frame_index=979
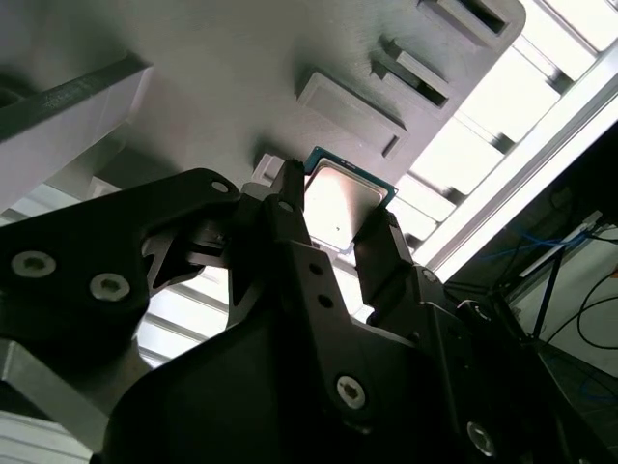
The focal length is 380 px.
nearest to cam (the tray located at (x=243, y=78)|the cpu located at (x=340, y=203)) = cpu
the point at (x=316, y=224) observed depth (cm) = 15.4
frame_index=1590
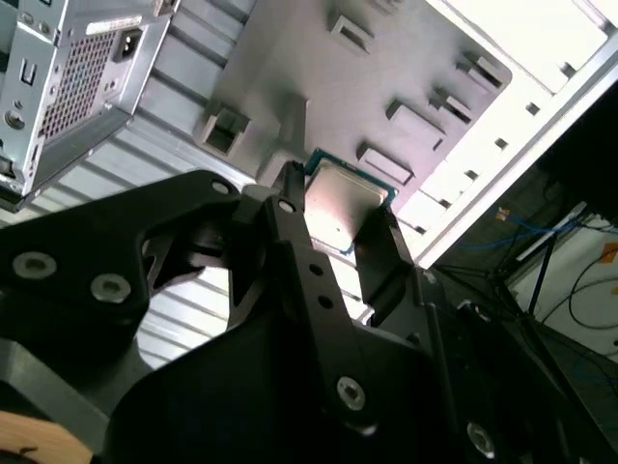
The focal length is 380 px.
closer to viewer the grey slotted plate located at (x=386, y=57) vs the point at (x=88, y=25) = point at (x=88, y=25)
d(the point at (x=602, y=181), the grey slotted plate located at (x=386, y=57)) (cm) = 105.5
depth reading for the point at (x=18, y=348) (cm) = 5.9
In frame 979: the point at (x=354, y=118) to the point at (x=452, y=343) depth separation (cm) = 10.4
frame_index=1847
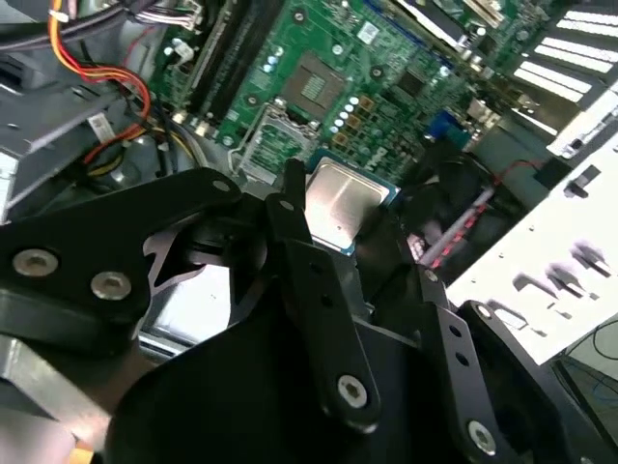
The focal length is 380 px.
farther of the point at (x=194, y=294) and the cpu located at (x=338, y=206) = point at (x=194, y=294)
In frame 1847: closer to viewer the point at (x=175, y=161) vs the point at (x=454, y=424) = point at (x=454, y=424)
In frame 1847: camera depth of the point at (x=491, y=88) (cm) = 26.2
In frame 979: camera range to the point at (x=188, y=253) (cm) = 10.5
